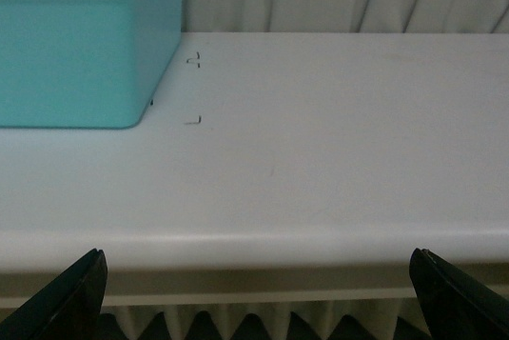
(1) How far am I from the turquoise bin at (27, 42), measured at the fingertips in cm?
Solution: About 25.6 cm straight-line.
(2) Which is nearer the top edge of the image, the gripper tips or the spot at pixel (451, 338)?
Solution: The gripper tips are nearer the top of the image than the spot at pixel (451, 338).
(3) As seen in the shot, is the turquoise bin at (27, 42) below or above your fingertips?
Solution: The turquoise bin at (27, 42) appears above the fingertips in the shot.
